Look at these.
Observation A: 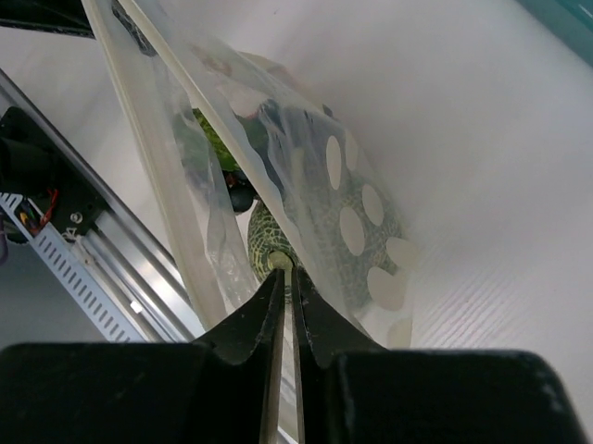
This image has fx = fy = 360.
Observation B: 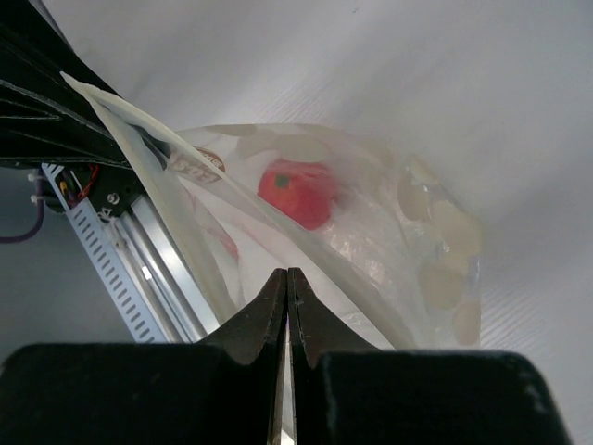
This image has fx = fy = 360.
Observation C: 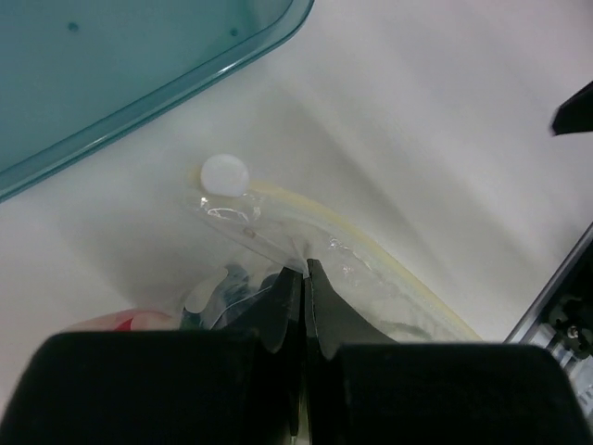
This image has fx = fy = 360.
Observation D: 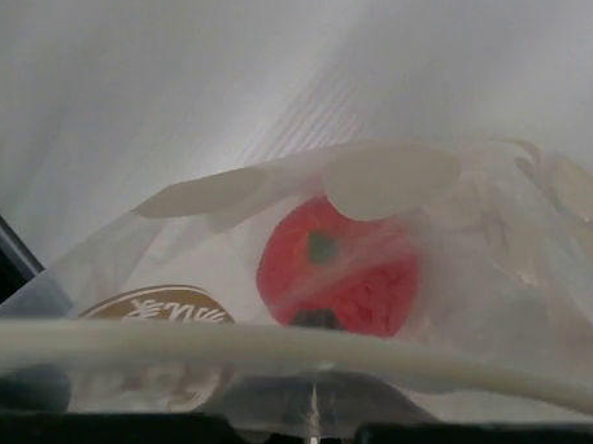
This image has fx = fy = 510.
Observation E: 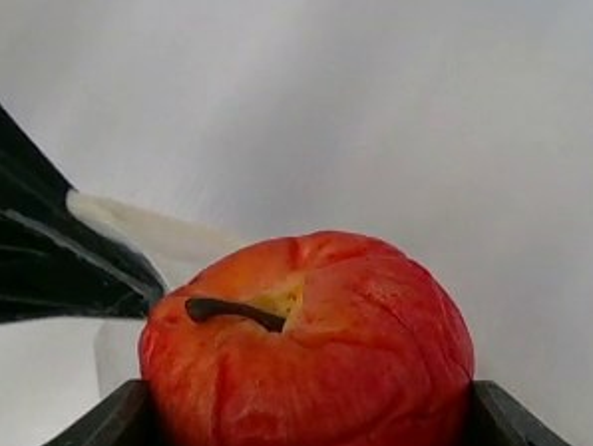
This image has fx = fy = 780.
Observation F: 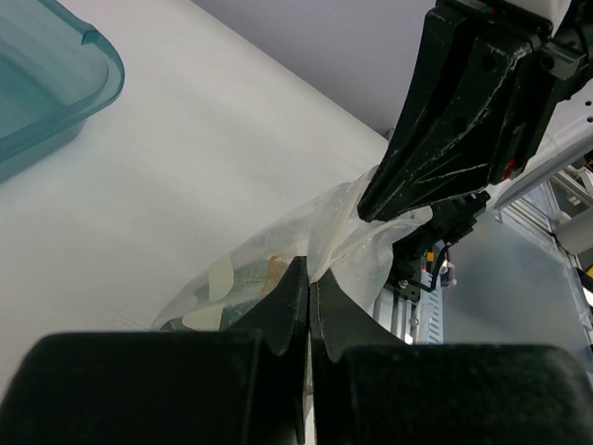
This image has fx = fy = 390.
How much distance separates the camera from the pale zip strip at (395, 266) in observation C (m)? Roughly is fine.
0.36 metres
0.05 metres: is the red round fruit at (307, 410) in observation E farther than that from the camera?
yep
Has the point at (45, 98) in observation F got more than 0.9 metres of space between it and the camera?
nope
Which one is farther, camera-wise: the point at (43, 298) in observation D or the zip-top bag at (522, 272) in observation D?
the point at (43, 298) in observation D
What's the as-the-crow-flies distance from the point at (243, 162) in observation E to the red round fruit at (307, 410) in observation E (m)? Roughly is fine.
0.30 metres
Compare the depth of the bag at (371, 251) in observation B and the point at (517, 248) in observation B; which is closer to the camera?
the point at (517, 248) in observation B
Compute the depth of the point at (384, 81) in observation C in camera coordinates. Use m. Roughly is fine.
0.37 metres
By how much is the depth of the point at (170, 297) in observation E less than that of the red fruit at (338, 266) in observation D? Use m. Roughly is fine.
0.10 metres
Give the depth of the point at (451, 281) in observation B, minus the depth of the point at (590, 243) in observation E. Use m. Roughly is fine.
-0.06 metres
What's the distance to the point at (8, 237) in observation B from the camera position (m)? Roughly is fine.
0.50 metres
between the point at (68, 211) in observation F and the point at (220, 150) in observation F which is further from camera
the point at (220, 150) in observation F
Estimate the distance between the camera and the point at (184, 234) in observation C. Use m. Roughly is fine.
0.31 metres
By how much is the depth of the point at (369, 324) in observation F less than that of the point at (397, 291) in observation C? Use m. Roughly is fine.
0.27 metres
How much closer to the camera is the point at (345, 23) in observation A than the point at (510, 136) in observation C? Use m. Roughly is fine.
0.05 metres
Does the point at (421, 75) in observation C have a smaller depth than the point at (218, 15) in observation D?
nope
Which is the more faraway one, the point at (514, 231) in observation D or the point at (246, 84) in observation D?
the point at (246, 84) in observation D
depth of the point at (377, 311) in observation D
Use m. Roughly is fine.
0.23 metres
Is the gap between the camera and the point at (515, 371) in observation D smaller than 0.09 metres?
nope
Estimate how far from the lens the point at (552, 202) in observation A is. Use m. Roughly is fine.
0.30 metres
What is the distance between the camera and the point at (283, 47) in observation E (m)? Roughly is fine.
0.42 metres
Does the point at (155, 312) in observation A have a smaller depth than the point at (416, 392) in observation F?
nope
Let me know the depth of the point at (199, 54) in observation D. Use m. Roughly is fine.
0.29 metres
